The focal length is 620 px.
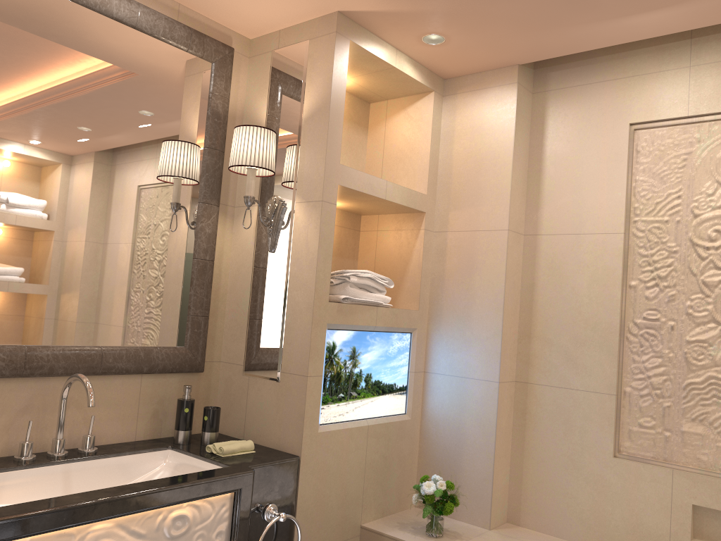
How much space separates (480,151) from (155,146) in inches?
53.9

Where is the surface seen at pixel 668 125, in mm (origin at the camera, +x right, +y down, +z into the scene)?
(1206, -566, 2444)

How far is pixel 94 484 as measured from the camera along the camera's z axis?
1988mm

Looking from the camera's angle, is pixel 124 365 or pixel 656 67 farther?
pixel 656 67

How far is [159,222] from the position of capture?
7.56 feet

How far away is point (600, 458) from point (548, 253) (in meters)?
0.85

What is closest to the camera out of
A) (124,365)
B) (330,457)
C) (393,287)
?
(124,365)

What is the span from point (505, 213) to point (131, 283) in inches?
60.0

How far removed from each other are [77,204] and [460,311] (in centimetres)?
158

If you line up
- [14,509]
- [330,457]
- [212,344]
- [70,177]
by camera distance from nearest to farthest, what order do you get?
1. [14,509]
2. [70,177]
3. [330,457]
4. [212,344]

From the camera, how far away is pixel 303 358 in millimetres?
2267

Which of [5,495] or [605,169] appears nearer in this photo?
[5,495]

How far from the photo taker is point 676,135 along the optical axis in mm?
2423

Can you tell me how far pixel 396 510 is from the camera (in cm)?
268

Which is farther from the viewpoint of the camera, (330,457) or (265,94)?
(265,94)

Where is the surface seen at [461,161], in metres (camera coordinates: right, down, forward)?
(0.46, -0.49, 2.82)

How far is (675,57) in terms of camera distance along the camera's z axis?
95.7 inches

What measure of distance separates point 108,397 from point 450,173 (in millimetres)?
1705

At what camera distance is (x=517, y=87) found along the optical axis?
2683mm

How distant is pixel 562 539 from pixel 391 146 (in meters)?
1.86

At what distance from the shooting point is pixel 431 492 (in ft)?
7.89

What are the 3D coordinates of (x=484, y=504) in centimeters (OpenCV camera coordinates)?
(51, 97, 258)

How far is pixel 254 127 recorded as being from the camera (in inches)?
89.4
